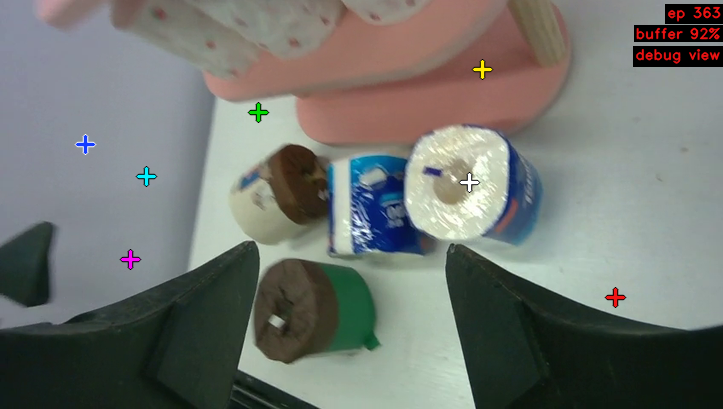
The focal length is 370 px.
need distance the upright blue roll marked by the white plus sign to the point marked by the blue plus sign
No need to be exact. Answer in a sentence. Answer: The straight-line distance between the upright blue roll marked by the white plus sign and the point marked by the blue plus sign is 0.70 m.
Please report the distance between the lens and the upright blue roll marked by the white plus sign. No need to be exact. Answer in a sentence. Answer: The camera is separated from the upright blue roll marked by the white plus sign by 0.32 m.
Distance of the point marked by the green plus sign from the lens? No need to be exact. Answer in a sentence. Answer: The camera sees the point marked by the green plus sign at a depth of 0.72 m.
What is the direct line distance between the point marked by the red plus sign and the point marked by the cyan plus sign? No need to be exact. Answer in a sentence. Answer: The Euclidean distance from the point marked by the red plus sign to the point marked by the cyan plus sign measures 0.80 m.
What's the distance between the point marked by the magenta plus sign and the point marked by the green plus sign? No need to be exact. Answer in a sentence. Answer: The segment joining the point marked by the magenta plus sign and the point marked by the green plus sign has a length of 0.39 m.
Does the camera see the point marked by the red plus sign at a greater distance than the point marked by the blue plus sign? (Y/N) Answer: N
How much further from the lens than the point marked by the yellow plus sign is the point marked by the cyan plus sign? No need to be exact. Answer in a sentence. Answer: The distance from the camera to the point marked by the cyan plus sign minus the distance to the point marked by the yellow plus sign comes out to 0.34 m.
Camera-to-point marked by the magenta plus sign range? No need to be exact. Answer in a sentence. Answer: The point marked by the magenta plus sign has a depth from the camera of 0.73 m.
